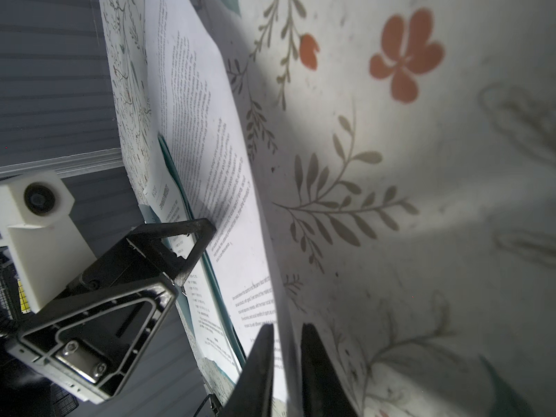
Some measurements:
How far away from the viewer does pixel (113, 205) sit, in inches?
Close to 32.3 in.
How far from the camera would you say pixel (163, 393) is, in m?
Roughly 0.794 m from the viewpoint.
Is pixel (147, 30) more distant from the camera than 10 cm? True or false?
True
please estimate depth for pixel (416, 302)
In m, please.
Looks like 0.068 m.
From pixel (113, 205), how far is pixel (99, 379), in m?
Around 0.815 m, point to point.
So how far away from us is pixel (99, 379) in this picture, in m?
It's about 0.148 m away.
